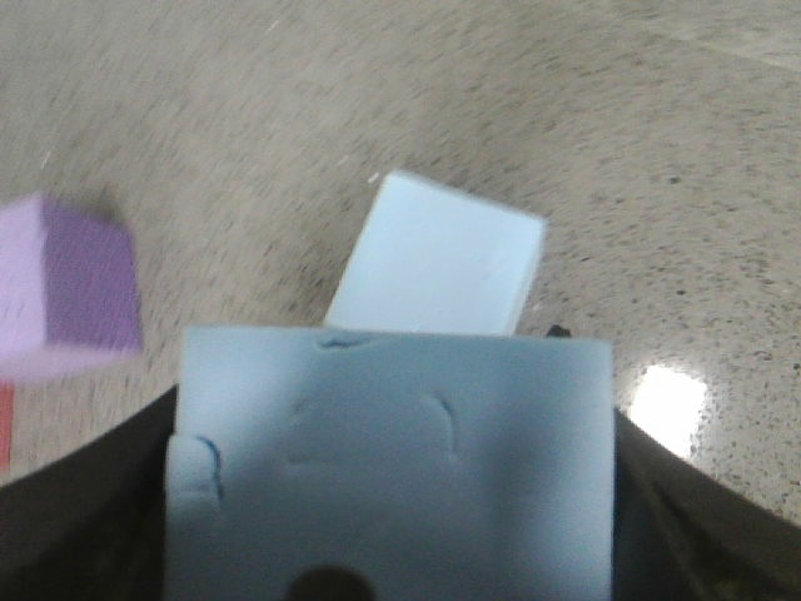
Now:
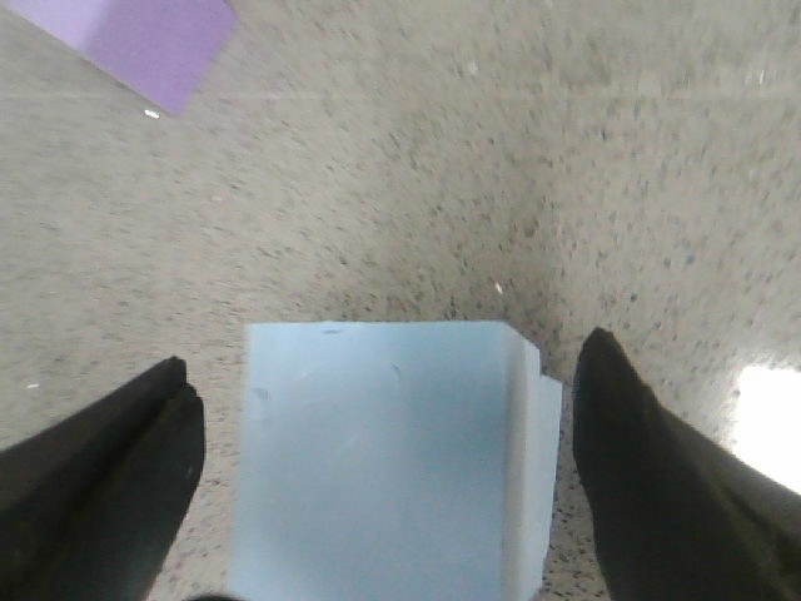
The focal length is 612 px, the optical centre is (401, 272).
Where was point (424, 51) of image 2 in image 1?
out of view
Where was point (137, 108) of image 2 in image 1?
out of view
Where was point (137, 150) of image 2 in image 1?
out of view
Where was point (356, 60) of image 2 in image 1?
out of view
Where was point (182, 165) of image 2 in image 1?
out of view
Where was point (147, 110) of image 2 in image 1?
out of view
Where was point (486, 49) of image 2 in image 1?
out of view
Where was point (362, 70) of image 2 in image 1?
out of view
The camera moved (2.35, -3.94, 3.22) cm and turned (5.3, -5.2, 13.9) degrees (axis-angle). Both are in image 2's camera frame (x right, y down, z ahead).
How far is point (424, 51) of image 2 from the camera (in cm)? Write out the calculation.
In image 1: out of view, so can't triangulate
Estimated depth ~ 27.5 cm
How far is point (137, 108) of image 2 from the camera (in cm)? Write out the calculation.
In image 1: out of view, so can't triangulate
Estimated depth ~ 32.6 cm
